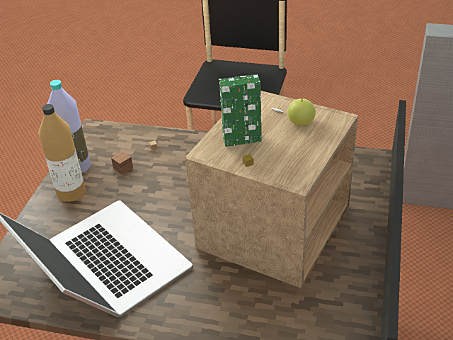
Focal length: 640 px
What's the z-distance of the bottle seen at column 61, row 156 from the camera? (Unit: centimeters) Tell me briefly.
Roughly 180 cm.

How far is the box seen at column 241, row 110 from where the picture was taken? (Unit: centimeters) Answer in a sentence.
It's 150 cm away.

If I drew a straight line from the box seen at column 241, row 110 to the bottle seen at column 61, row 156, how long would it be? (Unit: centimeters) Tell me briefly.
About 59 cm, straight-line.

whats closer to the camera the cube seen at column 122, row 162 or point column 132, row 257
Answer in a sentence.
It's point column 132, row 257.

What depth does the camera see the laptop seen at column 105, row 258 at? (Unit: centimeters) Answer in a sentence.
It's roughly 170 cm from the lens.

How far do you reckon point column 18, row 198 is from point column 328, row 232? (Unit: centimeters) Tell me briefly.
Estimated: 203 cm.

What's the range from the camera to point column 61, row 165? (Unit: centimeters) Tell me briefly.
Looks like 181 cm.

